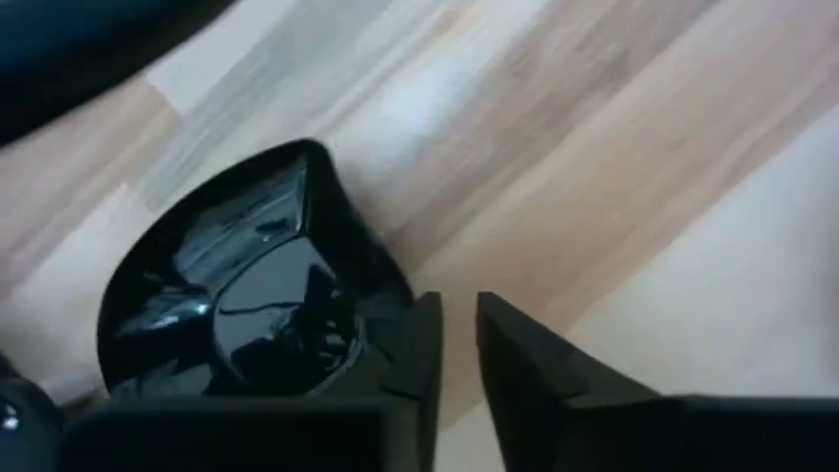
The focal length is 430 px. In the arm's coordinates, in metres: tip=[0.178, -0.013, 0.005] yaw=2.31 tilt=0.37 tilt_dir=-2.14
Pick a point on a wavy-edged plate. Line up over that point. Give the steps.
Wavy-edged plate: at (243, 295)
Spot straight below the gripper: (462, 302)
Error right in the image: about -0.051 m
Error up in the image: about 0.006 m
Image right, in the arm's axes = (cos(yaw), sin(yaw)) = (cos(2.31), sin(2.31)) = (-0.674, 0.739)
Image up, in the arm's axes = (-sin(yaw), cos(yaw)) = (-0.739, -0.674)
Move = error right * image right + error up * image up = -0.051 * (-0.674, 0.739) + 0.006 * (-0.739, -0.674) = (0.030, -0.042) m
New position = tip + move = (0.178, -0.013) + (0.030, -0.042) = (0.208, -0.055) m
Distance to move = sqrt(0.030^2 + (-0.042)^2) = 0.052 m
Lined up before moving (within 0.02 m)? 0.052 >= 0.02, so no
